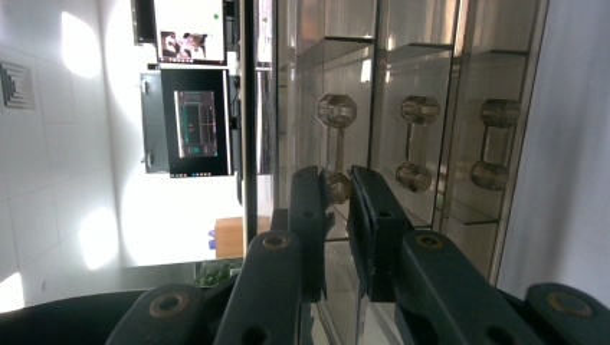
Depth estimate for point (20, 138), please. 1.92m
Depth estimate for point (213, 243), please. 3.16m
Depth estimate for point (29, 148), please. 1.99m
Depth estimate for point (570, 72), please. 0.11m
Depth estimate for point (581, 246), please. 0.11m
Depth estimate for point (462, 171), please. 0.11m
